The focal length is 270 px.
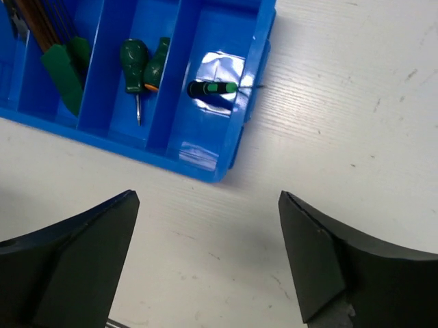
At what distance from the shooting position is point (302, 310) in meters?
0.11

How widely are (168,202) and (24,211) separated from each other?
22.7cm

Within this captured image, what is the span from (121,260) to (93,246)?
3.3 cm

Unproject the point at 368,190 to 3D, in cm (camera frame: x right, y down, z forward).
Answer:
(16.4, 2.5, 29.3)

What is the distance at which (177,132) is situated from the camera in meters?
0.33

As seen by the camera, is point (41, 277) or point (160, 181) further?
point (160, 181)

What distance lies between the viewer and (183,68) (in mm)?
307

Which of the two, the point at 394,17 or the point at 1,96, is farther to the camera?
the point at 1,96

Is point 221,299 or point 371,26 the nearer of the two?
point 371,26

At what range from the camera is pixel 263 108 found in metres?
0.31

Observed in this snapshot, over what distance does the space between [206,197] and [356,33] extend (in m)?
0.25

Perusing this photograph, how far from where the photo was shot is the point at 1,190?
1.292 feet

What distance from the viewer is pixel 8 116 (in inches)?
10.98

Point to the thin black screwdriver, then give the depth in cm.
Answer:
[213,88], 24.8 cm

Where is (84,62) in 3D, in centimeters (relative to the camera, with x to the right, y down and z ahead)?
(-16.0, -12.4, 31.2)

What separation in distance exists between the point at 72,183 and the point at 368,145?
0.38 metres

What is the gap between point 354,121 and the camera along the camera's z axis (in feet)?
0.95

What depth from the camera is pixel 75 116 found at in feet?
1.15
